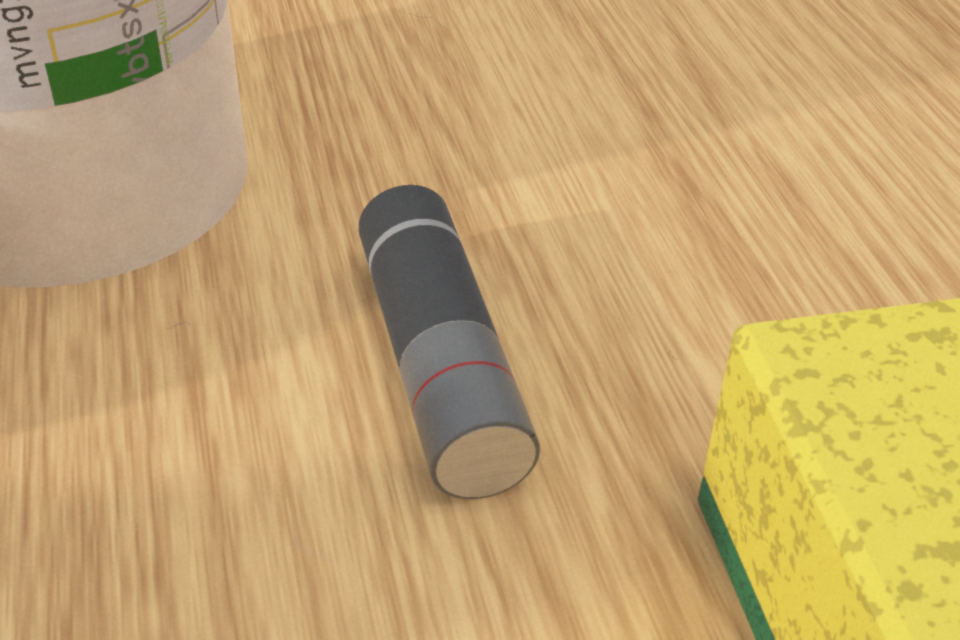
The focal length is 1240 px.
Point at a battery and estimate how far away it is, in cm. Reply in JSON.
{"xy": [446, 347], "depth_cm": 20.6}
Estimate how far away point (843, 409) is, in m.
0.167
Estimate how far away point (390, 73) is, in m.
0.304
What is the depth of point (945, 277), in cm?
25.1
